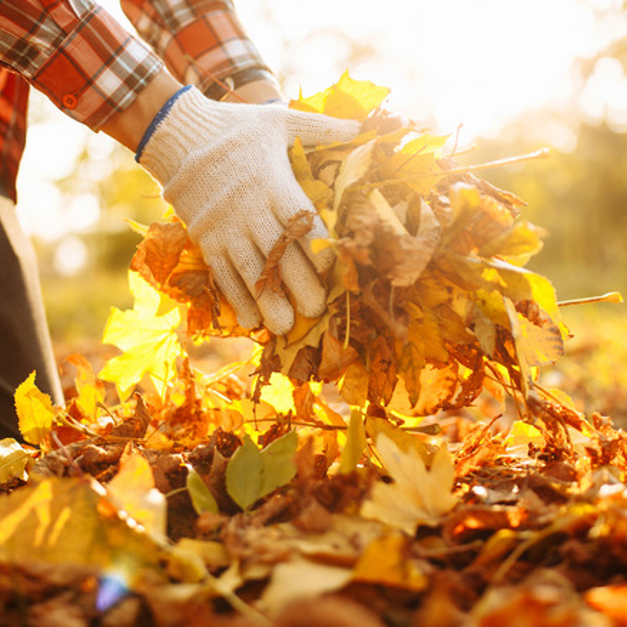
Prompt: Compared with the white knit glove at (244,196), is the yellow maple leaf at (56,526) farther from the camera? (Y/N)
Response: N.

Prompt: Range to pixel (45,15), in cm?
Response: 66.6 centimetres.

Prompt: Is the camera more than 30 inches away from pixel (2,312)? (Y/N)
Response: Y.

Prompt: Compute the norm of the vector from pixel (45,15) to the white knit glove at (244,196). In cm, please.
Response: 23.5 centimetres.

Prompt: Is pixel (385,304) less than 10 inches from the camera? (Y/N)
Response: N.

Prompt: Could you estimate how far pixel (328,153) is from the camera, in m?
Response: 0.704 metres.

